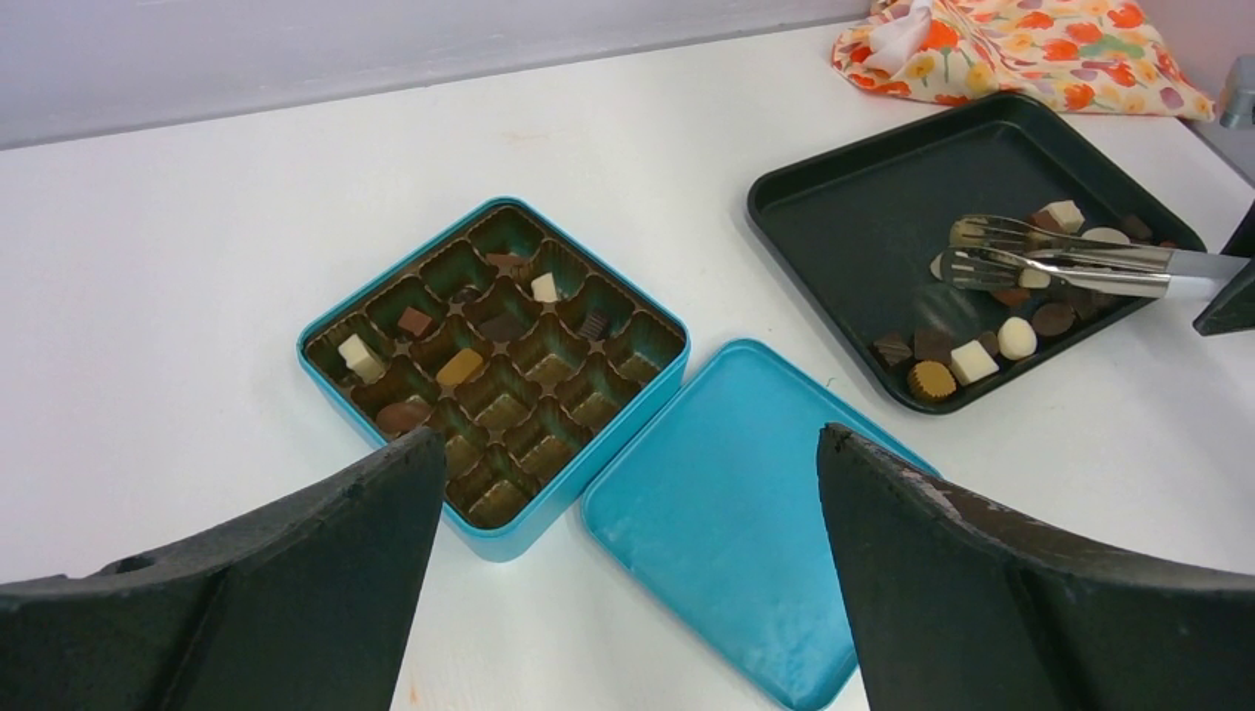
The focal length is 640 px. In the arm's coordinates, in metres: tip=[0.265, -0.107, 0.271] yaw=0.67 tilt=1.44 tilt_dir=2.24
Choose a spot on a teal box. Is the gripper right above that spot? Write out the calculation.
Teal box: pixel (582, 356)
Where the gripper would land: (608, 626)
Offset right in the image ≈ -0.021 m
Offset up in the image ≈ 0.162 m
Image right, in the arm's axes = (cos(yaw), sin(yaw)) = (cos(0.67), sin(0.67)) = (0.784, 0.621)
Image up, in the arm's axes = (-sin(yaw), cos(yaw)) = (-0.621, 0.784)
Move = offset right × image right + offset up × image up = -0.021 × (0.784, 0.621) + 0.162 × (-0.621, 0.784) = (-0.117, 0.114) m
New position = tip + move = (0.265, -0.107) + (-0.117, 0.114) = (0.148, 0.007) m
Length of the move = √((-0.117)² + 0.114²) = 0.163 m
Lined up (within 0.02 m)? 0.163 ≥ 0.02, so no
